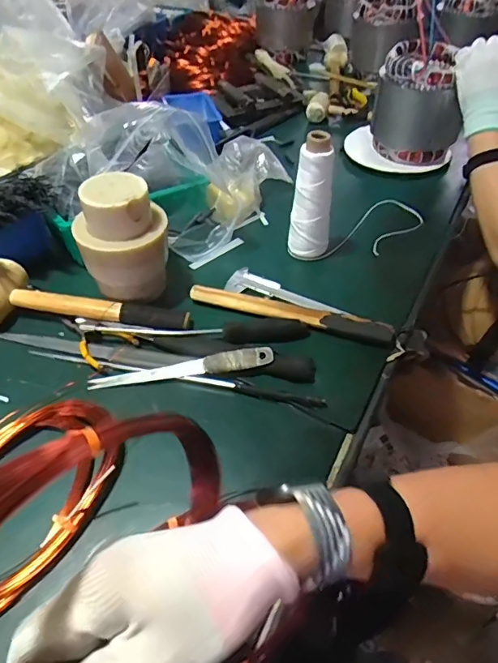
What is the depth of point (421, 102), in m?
0.783
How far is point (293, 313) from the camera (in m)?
0.588
